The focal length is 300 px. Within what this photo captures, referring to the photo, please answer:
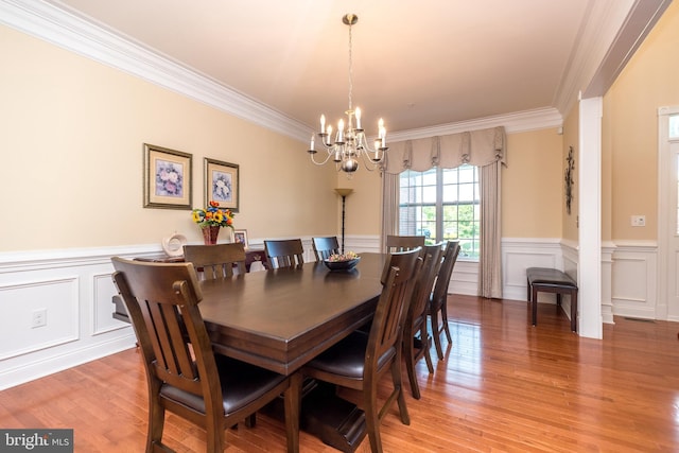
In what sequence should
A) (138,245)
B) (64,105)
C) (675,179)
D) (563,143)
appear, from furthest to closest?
(563,143), (675,179), (138,245), (64,105)

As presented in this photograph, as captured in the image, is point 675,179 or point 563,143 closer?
point 675,179

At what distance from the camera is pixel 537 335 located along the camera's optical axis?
9.79 ft

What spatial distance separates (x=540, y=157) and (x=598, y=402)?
342cm

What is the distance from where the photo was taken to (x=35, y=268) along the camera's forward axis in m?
2.22

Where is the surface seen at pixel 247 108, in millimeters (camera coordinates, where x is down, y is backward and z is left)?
(-1498, -3863, 1168)

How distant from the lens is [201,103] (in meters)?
3.36

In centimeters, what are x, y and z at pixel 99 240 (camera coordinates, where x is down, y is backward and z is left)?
(12, -256, 203)

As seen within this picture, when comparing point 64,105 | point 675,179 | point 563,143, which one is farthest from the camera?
point 563,143

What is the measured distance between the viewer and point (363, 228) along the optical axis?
18.6 ft

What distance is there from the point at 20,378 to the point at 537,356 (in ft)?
12.8

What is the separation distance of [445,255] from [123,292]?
214 cm

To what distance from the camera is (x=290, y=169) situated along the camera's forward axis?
468cm

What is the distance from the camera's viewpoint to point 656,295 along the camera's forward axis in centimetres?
346

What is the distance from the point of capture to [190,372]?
1.12 metres

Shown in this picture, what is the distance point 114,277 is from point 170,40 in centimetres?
241

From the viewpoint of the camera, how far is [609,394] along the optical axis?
78.2 inches

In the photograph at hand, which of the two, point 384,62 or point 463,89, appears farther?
point 463,89

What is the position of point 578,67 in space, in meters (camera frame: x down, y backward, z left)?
(-1.51, -2.88, -2.27)

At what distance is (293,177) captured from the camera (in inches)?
187

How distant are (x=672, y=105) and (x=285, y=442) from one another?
5009 millimetres

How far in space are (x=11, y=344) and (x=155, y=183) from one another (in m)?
1.57

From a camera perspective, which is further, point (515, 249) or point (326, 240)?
point (515, 249)
